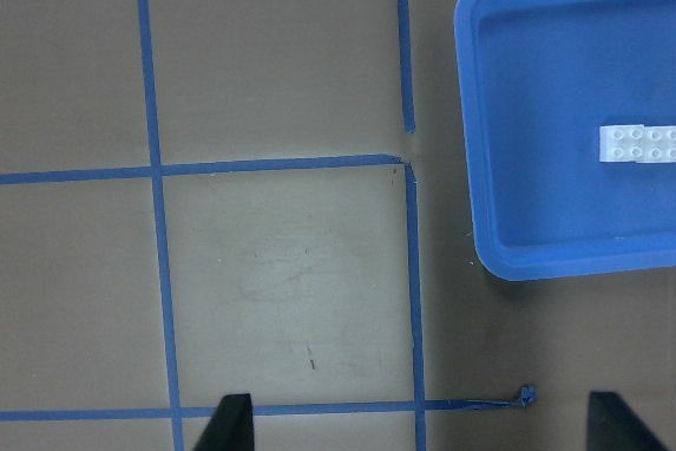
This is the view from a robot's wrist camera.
Input: how much further forward from the fingertips to the blue tray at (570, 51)
In mm, please. Number only.
Output: 356
Input: For a straight-on approach to the blue tray, what lateral and vertical repositioning does the gripper need first? In mm, please. Number only. Positive means right and up.
Output: +161, +158
